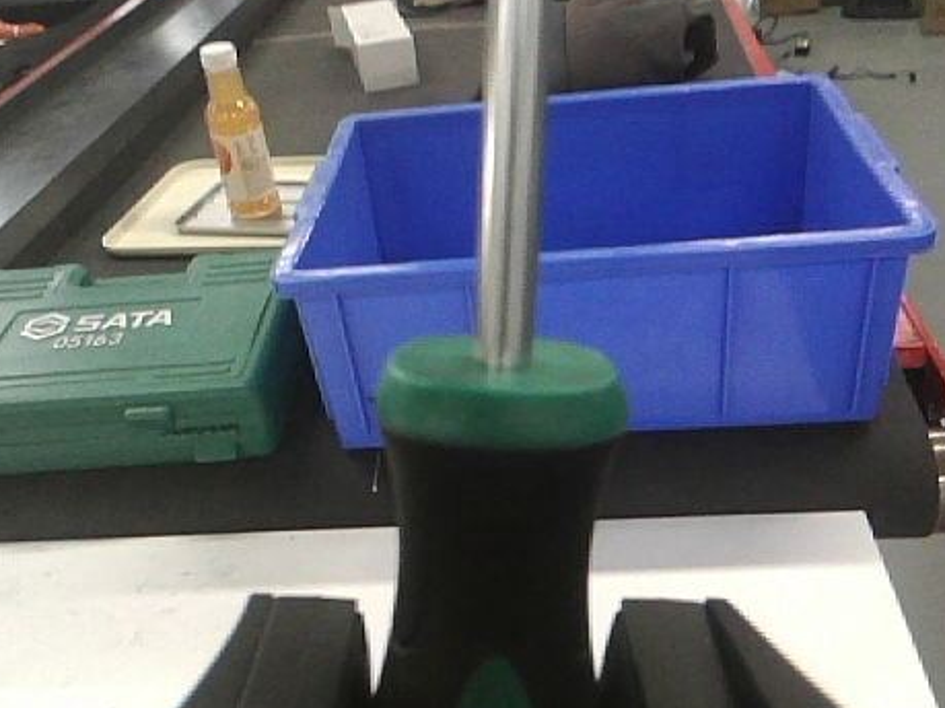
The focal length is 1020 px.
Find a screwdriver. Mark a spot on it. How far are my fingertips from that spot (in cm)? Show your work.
Where the fingertips would meet: pixel (495, 655), depth ≈ 12.0 cm
Screwdriver: pixel (505, 418), depth ≈ 9.1 cm
Ahead = object depth - fingertip depth = 9.1 - 12.0 = -2.9 cm
Right of the fingertips ≈ 0.1 cm
Down from the fingertips ≈ -2.8 cm
Distance = √(ahead² + right² + down²) = √((-2.9)² + 0.1² + (-2.8)²) = 4.0 cm
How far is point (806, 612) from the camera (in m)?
0.716
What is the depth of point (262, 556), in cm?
82.3
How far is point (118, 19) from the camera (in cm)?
207.6
